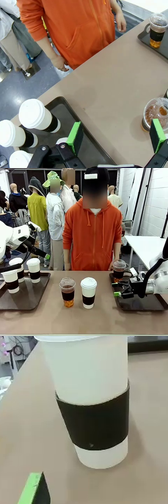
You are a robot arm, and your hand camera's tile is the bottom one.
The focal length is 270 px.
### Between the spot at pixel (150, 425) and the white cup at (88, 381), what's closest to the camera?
The white cup at (88, 381)

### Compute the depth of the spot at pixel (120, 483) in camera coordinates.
272 mm

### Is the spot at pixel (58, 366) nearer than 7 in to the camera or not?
No

